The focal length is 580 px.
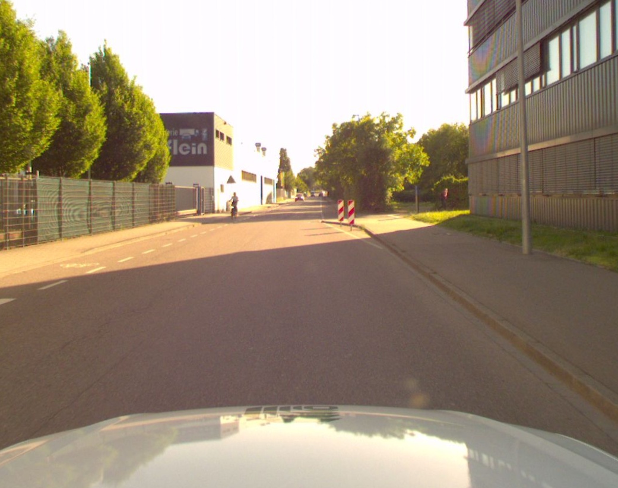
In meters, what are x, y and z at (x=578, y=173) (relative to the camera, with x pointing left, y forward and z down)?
(-7.64, 16.72, -2.03)

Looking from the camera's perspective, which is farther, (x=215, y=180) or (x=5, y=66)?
(x=215, y=180)

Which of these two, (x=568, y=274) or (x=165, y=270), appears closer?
(x=568, y=274)

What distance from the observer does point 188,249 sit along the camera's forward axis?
16.7 m

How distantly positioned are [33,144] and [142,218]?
11755mm

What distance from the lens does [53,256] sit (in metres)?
15.1

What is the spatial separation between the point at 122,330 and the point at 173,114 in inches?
1649

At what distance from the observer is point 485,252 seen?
13.9m

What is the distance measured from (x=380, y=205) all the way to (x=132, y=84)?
2528cm

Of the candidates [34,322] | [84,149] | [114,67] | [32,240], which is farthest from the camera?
[114,67]

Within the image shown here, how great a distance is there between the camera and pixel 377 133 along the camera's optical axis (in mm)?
48009

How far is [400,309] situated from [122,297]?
168 inches

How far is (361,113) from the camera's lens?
50.3 m

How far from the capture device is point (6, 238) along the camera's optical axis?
15712mm

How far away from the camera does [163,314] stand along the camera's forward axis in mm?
7535

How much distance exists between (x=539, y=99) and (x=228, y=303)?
1555 cm

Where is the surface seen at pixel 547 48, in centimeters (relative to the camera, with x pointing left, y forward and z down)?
(-785, 1897, -641)

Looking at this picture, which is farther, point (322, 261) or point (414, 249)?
point (414, 249)

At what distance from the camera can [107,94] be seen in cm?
2479

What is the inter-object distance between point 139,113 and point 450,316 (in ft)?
69.3

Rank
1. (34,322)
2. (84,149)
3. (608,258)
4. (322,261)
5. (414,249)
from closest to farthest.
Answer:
(34,322) → (608,258) → (322,261) → (414,249) → (84,149)

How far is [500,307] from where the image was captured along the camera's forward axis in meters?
7.42

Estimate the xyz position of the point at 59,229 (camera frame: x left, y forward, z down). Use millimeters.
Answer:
(8366, 18781, -493)
